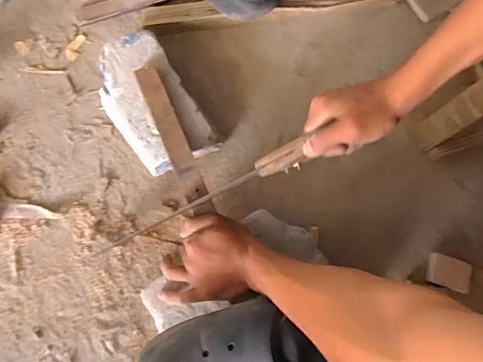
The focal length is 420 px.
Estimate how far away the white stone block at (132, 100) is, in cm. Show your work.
Endpoints: (120, 37), (196, 157)
Physical span ≈ 21.6 cm
Apparent span = sqrt((196 - 120)^2 + (157 - 37)^2) = 142 px
Depth = focal length * physical span / apparent span = 420 * 21.6 / 142 = 63.9 cm
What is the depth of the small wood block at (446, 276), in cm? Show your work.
Endpoints: (427, 265), (471, 281)
Physical span ≈ 6.8 cm
Apparent span = sqrt((471 - 427)^2 + (281 - 265)^2) = 47 px
Depth = focal length * physical span / apparent span = 420 * 6.8 / 47 = 60.8 cm
